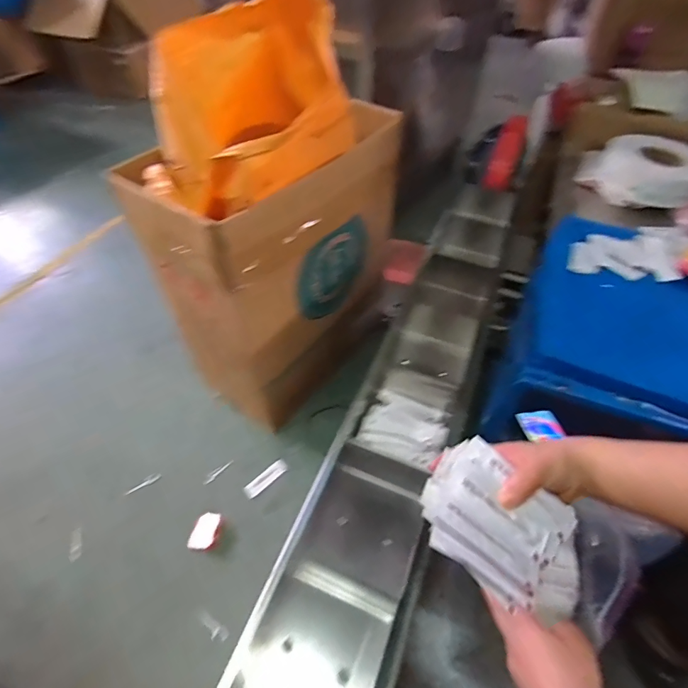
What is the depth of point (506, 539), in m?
0.357
